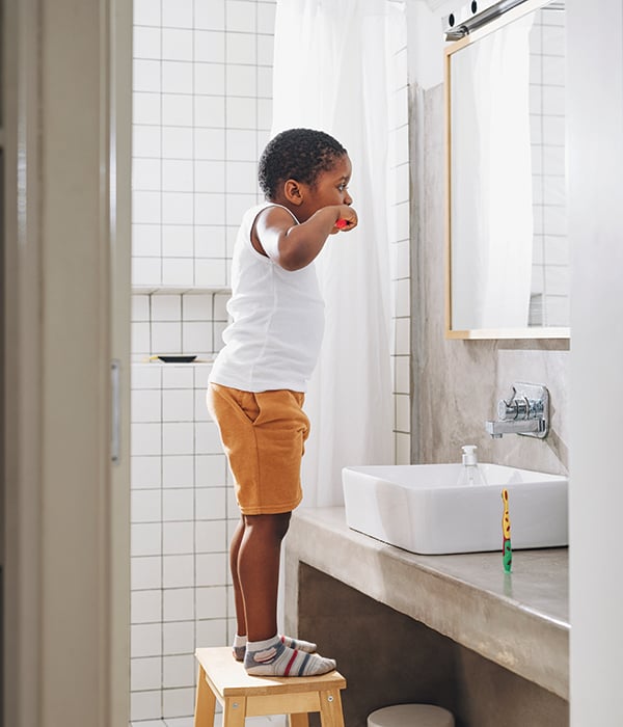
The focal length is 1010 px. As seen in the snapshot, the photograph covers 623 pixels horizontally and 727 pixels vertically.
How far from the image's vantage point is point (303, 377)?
2.36 meters

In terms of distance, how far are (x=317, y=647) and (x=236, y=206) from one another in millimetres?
1537

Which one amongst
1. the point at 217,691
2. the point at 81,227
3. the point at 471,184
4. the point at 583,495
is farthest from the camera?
the point at 471,184

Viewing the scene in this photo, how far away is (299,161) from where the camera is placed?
8.00 feet

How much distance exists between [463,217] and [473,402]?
0.51m

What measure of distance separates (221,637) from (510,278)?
1601 millimetres

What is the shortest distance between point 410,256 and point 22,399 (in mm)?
2171

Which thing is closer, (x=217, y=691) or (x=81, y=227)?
(x=81, y=227)

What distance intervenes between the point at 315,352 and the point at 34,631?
56.3 inches

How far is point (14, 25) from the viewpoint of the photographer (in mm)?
1018

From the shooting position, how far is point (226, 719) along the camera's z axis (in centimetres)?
218

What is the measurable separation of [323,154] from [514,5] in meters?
0.63

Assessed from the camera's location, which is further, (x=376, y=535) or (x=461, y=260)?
(x=461, y=260)

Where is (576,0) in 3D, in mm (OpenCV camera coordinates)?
(348, -475, 1321)

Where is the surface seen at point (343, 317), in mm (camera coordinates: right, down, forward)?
(93, -136, 2959)

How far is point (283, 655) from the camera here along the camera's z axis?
7.49ft

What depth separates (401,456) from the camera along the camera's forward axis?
121 inches

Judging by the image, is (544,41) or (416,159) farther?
(416,159)

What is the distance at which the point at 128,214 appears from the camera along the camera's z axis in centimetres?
111

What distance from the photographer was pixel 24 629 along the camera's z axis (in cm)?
101

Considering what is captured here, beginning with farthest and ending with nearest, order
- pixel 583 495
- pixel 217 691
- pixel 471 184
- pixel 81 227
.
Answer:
pixel 471 184 > pixel 217 691 > pixel 583 495 > pixel 81 227

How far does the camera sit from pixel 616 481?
1262 mm

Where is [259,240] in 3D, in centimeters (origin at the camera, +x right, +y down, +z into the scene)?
(-12, -28, 231)
